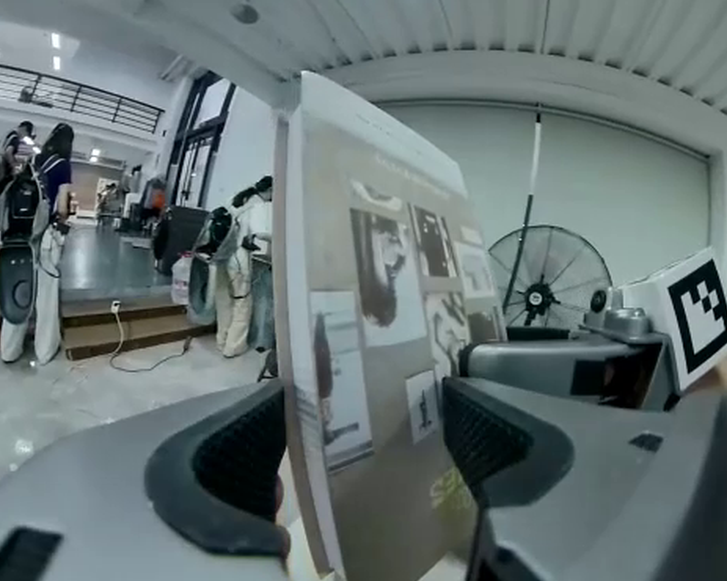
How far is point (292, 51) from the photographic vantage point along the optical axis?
160.3 centimetres

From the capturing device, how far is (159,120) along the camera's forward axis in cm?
421.3

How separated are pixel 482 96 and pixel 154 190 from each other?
21.360ft

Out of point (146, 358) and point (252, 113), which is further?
point (252, 113)

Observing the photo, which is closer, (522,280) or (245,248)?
(522,280)

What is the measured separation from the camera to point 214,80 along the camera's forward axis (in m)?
3.67

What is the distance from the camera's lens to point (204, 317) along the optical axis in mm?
1929

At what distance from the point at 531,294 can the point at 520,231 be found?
1.147 feet

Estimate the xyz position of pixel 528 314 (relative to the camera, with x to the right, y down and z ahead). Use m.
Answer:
(0.922, 0.153, 1.183)

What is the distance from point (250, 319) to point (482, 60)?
9.593 ft

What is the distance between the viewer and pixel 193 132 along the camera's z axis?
154.27 inches

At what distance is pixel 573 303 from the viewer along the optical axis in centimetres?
104.4

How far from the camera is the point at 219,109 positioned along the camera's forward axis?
11.470 feet

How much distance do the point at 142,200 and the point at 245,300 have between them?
5.38 metres

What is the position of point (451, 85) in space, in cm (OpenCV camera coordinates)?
(75.4, -169.7, 149.4)

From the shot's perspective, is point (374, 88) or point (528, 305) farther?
point (374, 88)

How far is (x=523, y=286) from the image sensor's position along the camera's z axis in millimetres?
1164

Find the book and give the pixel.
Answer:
(376, 339)
